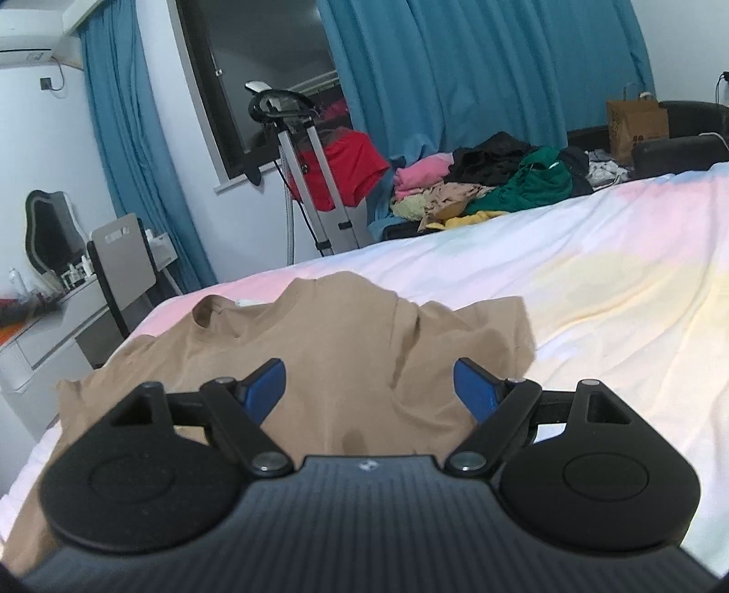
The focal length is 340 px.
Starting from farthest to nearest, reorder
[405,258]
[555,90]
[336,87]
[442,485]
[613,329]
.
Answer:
[336,87], [555,90], [405,258], [613,329], [442,485]

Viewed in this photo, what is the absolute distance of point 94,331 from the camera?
40.25 inches

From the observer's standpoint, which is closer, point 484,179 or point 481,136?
point 484,179

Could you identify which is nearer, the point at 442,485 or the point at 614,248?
the point at 442,485

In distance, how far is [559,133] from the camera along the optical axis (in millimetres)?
1250

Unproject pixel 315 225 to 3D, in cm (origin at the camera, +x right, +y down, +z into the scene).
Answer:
(-17.2, -18.9, 104.7)

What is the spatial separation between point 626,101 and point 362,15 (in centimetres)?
120.3

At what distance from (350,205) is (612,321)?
1.10m

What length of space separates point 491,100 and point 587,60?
579mm

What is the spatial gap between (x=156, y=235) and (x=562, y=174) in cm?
195.9

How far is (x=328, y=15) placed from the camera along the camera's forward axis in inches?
43.90

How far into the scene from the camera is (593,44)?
103.8cm

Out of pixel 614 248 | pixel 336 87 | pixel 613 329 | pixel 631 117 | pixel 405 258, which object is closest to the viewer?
pixel 613 329

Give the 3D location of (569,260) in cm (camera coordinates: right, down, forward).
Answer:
(21.8, -2.7, 32.5)

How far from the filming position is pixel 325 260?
559 millimetres

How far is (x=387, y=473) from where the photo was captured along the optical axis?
0.174ft

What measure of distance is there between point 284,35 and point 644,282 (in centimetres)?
184.1

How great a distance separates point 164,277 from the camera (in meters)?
1.57

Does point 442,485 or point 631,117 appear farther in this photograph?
point 631,117

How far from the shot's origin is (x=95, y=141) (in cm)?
142.0

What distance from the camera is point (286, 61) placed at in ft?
4.69

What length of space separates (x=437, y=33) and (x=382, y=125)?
507mm

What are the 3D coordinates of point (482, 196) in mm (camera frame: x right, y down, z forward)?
(370, -294, 1052)
